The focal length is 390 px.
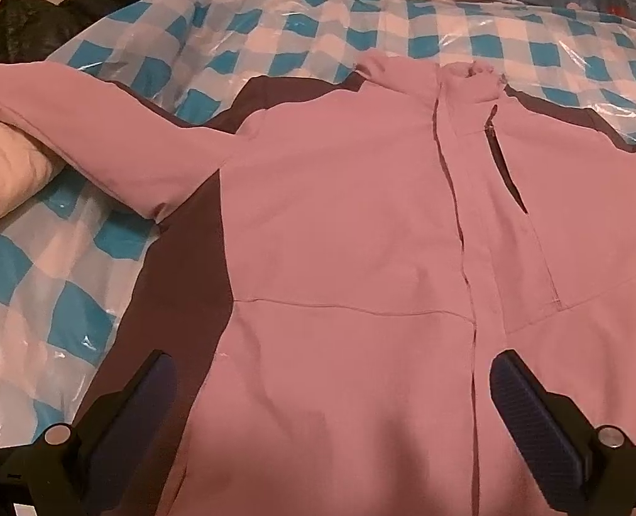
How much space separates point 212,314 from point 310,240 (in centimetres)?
9.3

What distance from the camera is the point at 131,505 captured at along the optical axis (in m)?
0.187

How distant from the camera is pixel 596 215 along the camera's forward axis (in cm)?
27.6

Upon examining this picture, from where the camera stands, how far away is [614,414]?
168 mm

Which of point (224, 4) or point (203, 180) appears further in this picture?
point (224, 4)

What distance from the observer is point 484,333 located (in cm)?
23.1

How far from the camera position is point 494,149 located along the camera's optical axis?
13.97 inches

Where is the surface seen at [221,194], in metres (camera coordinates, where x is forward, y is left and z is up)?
(0.319, 0.082, 0.053)

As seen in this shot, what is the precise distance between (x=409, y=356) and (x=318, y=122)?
0.835 ft

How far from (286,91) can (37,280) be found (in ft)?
1.065

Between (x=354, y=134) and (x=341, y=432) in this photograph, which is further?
(x=354, y=134)

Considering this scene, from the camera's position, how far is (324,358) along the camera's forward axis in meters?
0.239

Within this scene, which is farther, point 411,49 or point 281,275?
point 411,49

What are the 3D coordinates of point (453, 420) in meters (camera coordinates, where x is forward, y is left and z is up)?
(0.198, -0.076, -0.093)

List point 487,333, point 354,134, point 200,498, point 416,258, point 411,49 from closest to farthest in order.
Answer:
point 200,498, point 487,333, point 416,258, point 354,134, point 411,49

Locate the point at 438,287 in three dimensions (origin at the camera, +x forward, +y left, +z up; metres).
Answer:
(0.259, -0.083, -0.021)

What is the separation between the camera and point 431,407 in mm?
206

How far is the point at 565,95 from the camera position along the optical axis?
1.437ft

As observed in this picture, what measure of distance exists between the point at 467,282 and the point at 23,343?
0.342 m

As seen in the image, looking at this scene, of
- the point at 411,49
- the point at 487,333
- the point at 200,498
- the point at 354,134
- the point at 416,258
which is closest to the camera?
the point at 200,498

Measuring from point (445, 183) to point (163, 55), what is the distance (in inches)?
15.89

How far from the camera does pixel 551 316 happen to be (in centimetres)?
22.9

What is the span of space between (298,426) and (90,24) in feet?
1.957
